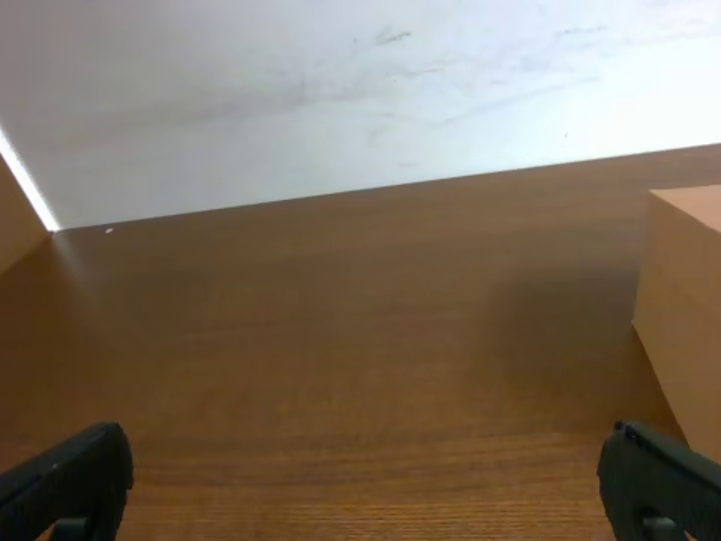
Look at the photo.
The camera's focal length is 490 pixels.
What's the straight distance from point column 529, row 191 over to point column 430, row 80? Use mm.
168 millimeters.
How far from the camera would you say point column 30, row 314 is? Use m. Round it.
0.52 meters.
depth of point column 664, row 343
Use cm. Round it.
27 centimeters.
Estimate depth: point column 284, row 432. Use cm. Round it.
31 centimeters.
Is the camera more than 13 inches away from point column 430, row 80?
Yes.
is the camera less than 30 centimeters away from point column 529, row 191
No.
